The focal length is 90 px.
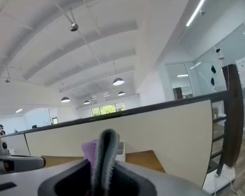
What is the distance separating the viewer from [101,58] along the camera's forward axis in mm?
4118

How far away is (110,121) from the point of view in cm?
54.6

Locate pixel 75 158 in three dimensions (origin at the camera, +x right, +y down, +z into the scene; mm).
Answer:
(-326, 438, 468)

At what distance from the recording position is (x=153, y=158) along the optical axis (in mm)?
414

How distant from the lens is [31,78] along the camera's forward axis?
9.771 feet

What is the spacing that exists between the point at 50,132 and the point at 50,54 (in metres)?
3.742

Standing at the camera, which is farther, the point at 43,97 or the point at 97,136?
the point at 43,97

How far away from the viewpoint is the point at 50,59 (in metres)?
2.862

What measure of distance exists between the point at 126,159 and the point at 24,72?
17.115 ft

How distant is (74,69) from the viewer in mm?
4083

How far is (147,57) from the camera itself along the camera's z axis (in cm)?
329.9

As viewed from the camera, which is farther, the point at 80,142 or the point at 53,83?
the point at 53,83

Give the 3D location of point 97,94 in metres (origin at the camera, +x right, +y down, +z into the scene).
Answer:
(-1.753, -0.240, 6.093)

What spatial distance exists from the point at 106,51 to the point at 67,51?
1685 millimetres

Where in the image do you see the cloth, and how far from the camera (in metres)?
[88, 150], 0.080 metres

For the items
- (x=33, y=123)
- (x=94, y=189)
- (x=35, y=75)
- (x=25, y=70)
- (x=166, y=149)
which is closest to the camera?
(x=94, y=189)

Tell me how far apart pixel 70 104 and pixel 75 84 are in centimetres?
154.0

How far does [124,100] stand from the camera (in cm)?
594.9
